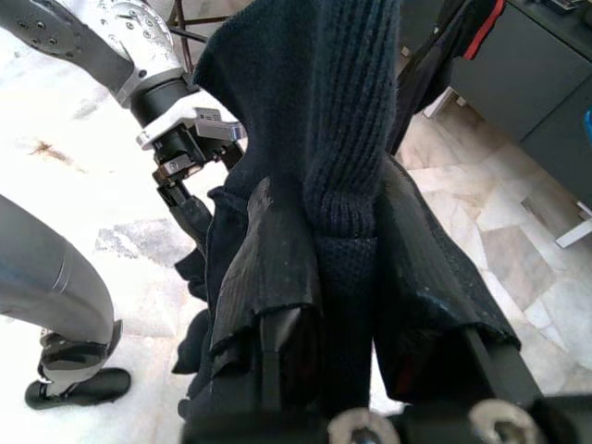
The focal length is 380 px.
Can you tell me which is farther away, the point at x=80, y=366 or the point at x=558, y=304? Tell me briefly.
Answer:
I think the point at x=558, y=304.
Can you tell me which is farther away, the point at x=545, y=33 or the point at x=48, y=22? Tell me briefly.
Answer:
I think the point at x=545, y=33.
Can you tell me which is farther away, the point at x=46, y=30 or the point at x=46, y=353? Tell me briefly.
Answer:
I think the point at x=46, y=353.
